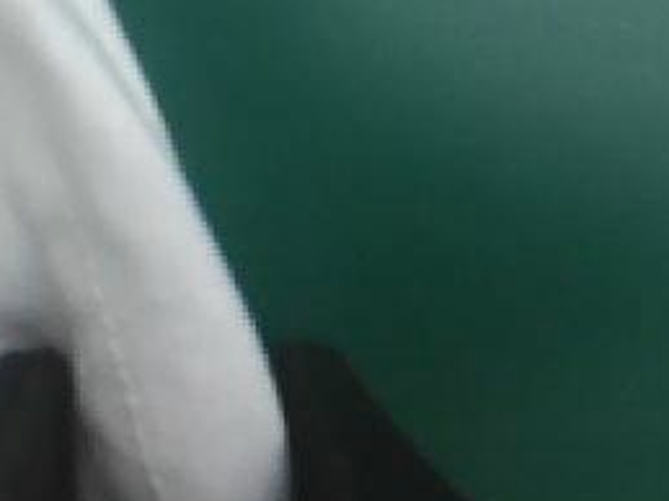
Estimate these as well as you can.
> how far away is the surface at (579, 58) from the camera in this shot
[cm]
10.5 centimetres
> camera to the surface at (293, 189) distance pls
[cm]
10.9 centimetres
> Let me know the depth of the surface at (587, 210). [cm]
11.2 centimetres
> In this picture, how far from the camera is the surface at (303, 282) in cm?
11.3 centimetres
